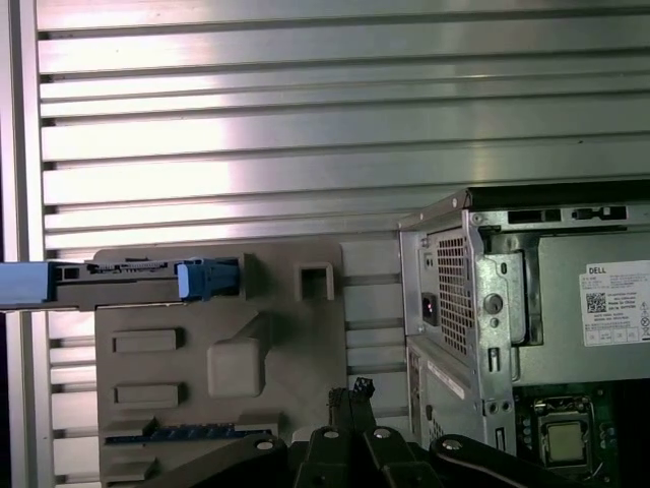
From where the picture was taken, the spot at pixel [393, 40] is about 36.8 centimeters away.
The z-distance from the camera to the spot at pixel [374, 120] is 36.6 centimeters.
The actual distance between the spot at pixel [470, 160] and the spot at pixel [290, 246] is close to 18.3 centimeters.
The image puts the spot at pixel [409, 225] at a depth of 32.1 centimeters.
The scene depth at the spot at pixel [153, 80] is 36.3 centimeters.
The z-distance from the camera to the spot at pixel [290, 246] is 35.7 centimeters.
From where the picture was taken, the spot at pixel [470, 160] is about 36.8 centimeters away.
